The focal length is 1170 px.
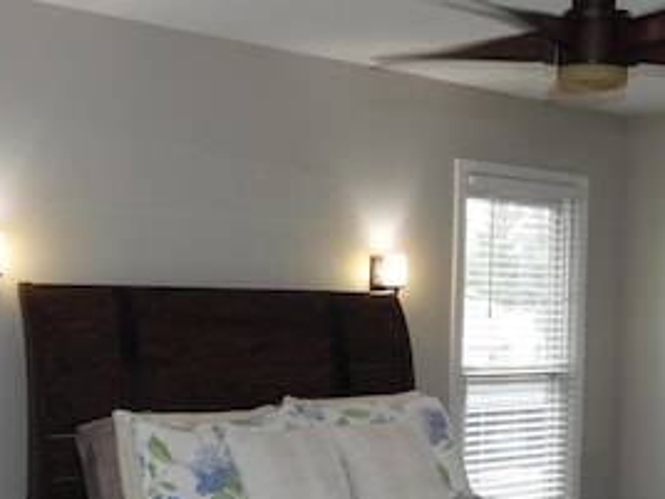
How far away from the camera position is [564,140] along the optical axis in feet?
19.8

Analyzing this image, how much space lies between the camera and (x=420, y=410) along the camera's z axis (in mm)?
4521

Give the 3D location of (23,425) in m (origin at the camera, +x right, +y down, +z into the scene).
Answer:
(-1.12, 0.64, 4.32)

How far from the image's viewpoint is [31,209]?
171 inches

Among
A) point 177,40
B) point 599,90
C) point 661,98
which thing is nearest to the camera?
point 599,90

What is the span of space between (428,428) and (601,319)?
80.6 inches

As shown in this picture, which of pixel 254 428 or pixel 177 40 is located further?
pixel 177 40

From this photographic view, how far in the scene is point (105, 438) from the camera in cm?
409

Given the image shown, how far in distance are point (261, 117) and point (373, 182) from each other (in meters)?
0.64

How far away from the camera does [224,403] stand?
4514 millimetres

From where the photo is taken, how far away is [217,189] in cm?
479

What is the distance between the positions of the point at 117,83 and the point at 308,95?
2.91 ft

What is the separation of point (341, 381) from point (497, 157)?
4.97ft

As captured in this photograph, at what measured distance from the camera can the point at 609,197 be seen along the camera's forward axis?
20.5 ft

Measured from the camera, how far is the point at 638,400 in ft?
20.3

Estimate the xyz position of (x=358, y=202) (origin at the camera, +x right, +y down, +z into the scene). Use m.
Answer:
(0.12, -0.21, 5.21)

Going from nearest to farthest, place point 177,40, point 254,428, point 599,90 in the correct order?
point 599,90 → point 254,428 → point 177,40

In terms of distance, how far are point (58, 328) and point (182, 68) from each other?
1.18 m

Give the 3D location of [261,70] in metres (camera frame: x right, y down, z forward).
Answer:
(-0.29, -0.74, 4.92)

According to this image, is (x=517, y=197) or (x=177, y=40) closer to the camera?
(x=177, y=40)

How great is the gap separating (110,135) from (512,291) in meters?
2.25

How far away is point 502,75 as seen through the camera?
528cm

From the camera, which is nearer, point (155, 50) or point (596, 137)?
point (155, 50)
